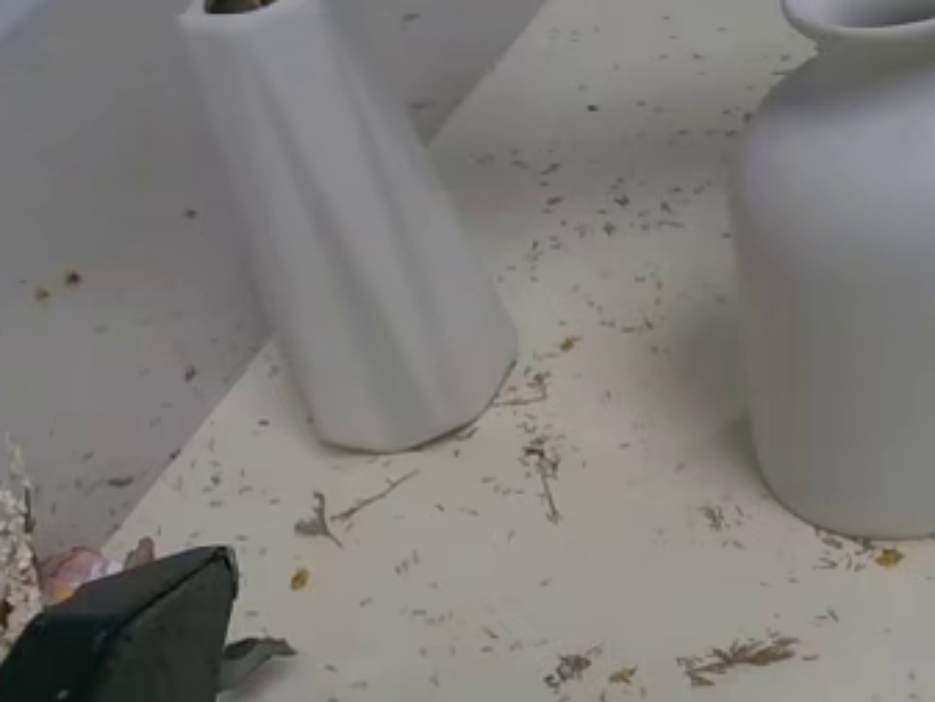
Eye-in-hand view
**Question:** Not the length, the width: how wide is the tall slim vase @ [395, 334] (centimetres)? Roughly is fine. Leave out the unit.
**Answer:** 6

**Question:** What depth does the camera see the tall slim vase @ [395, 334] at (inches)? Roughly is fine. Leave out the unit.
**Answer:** 13

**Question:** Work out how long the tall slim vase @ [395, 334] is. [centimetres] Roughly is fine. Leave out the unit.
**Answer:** 14

